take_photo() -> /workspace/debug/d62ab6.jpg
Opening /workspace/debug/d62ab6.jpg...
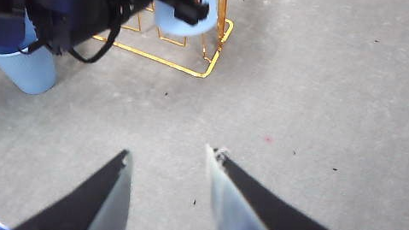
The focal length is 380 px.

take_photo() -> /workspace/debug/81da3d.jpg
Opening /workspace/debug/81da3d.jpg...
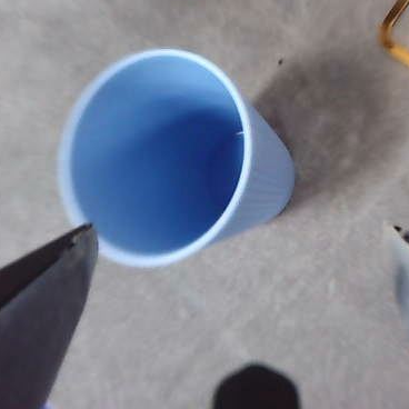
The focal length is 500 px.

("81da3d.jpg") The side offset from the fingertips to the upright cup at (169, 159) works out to 4 centimetres to the left.
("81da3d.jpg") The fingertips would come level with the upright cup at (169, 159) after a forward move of 14 centimetres.
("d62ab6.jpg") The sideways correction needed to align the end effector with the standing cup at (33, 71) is 19 centimetres to the left.
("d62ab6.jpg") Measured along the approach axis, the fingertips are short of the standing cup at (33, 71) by 39 centimetres.
